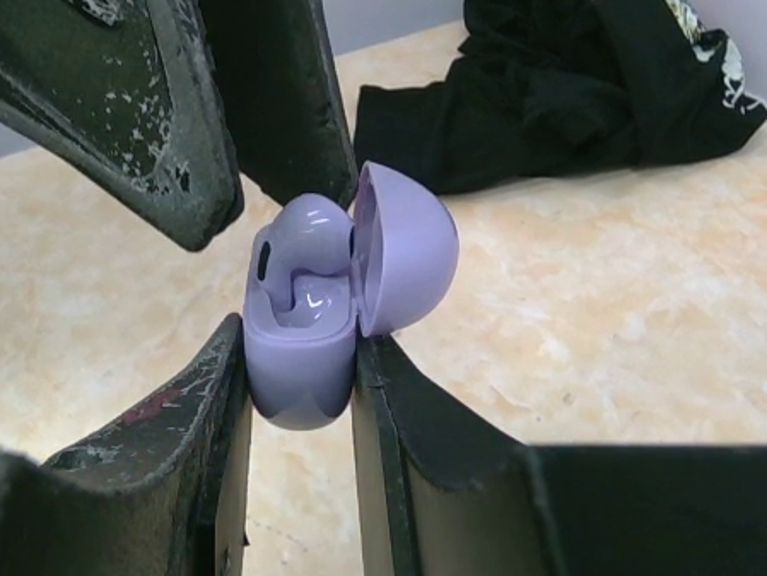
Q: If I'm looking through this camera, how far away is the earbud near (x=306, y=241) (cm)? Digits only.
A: 12.3
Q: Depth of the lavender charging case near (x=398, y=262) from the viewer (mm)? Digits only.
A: 113
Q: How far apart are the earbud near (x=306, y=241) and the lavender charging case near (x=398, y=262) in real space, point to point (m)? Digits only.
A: 0.019
